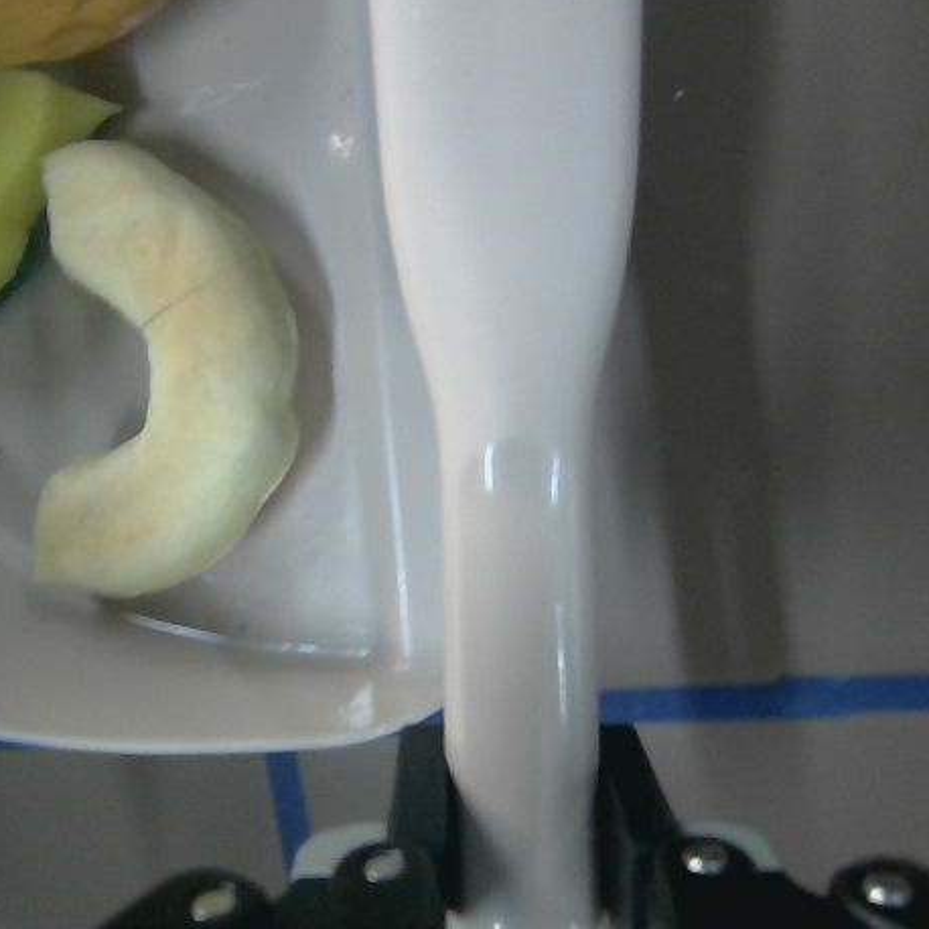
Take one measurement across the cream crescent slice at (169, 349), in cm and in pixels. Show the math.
Physical span: about 10.0 cm
Endpoints: (164, 586), (173, 172)
Span in the image = sqrt((173 - 164)^2 + (586 - 172)^2) = 414 px
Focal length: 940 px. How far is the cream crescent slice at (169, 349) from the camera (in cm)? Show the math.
Distance = focal length * physical span / span in the image = 940 * 10.0 / 414 = 22.7 cm
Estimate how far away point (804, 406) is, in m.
0.22
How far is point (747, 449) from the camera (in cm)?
22.7
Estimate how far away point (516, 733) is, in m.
0.14
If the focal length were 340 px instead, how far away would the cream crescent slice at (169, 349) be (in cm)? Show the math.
Distance = focal length * physical span / span in the image = 340 * 10.0 / 414 = 8.2 cm
